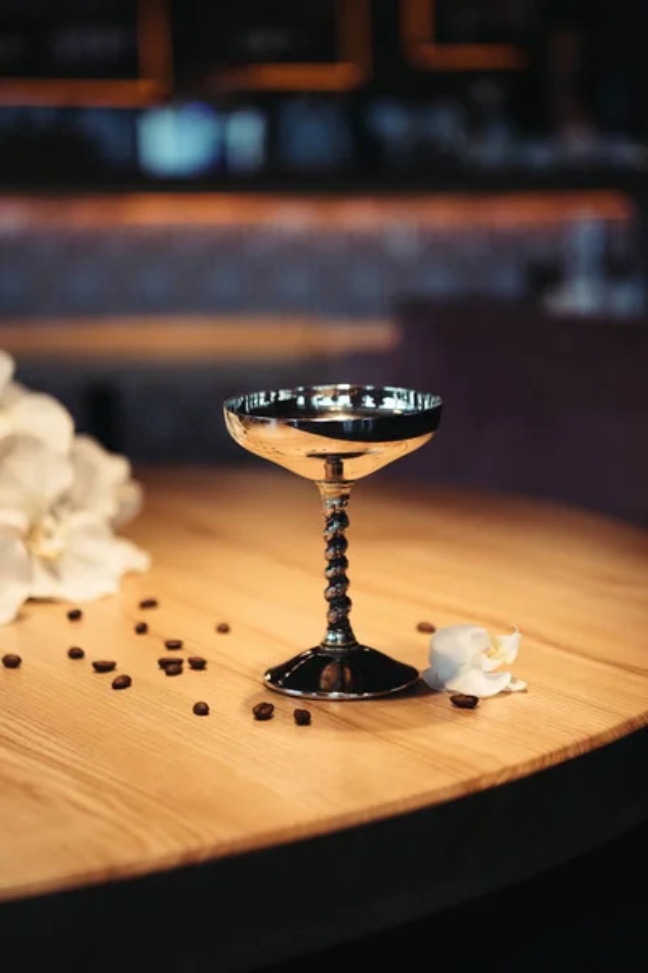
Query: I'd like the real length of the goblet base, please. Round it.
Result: 7 centimetres
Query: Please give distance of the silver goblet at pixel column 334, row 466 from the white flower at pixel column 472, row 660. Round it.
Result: 11 centimetres
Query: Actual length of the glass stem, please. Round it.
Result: 8 centimetres
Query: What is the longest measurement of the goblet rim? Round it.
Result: 10 centimetres
